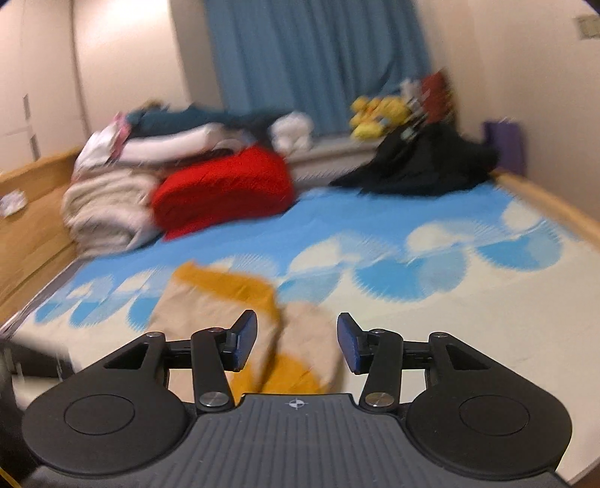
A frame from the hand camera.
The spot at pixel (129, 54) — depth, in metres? I'd say 1.233 metres.
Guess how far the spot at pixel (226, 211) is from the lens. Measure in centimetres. The depth is 108.4 centimetres.
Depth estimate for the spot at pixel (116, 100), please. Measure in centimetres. Approximately 136.9 centimetres.
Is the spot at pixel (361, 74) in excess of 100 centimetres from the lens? yes
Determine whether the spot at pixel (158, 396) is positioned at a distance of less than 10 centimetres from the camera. yes
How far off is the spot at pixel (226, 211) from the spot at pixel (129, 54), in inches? 54.7 inches
